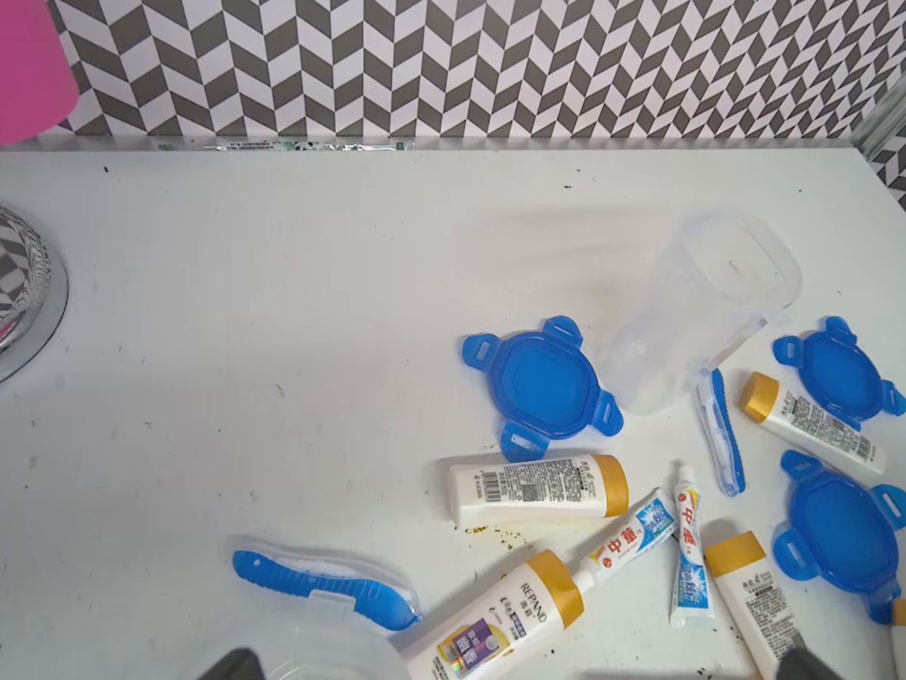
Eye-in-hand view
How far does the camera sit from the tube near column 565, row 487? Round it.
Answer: It's about 34 cm away.
